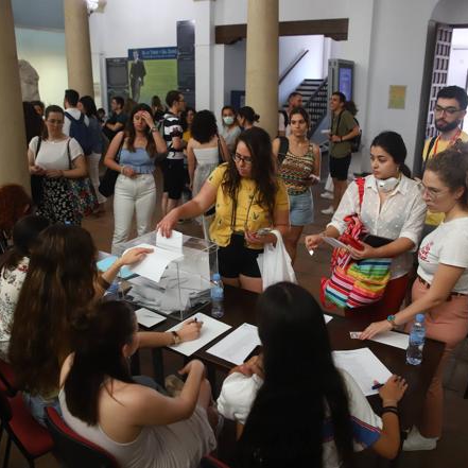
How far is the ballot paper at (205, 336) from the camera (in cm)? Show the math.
Endpoints: (169, 347), (231, 326)
True span ≈ 32.1 cm
Span in pixels = √((231 − 169)² + (347 − 326)²) = 65 px
Focal length ≈ 460 px
Depth = focal length × true span ÷ span in pixels = 460 × 32.1 ÷ 65 = 227.2 cm
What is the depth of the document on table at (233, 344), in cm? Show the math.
Endpoints: (215, 356), (256, 326)
True span ≈ 23.8 cm
Span in pixels = √((256 − 215)² + (356 − 326)²) = 51 px
Depth = focal length × true span ÷ span in pixels = 460 × 23.8 ÷ 51 = 214.7 cm
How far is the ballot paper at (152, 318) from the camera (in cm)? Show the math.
Endpoints: (136, 310), (162, 322)
True span ≈ 15.2 cm
Span in pixels = √((162 − 136)² + (322 − 310)²) = 29 px
Depth = focal length × true span ÷ span in pixels = 460 × 15.2 ÷ 29 = 241.1 cm
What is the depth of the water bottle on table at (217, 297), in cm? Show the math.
Endpoints: (217, 271), (217, 318)
True span ≈ 24.9 cm
Span in pixels = 318 − 271 = 47 px
Depth = focal length × true span ÷ span in pixels = 460 × 24.9 ÷ 47 = 243.7 cm
